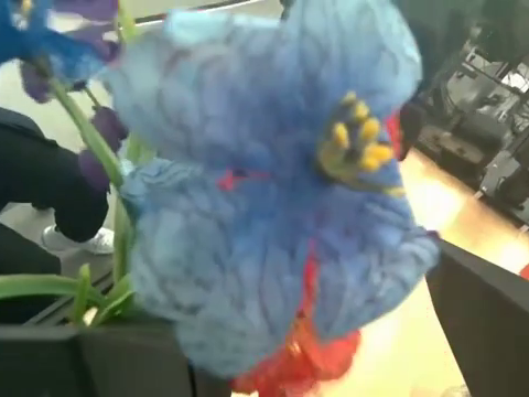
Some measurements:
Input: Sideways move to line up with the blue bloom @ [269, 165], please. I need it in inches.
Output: Left by 0.6 inches.
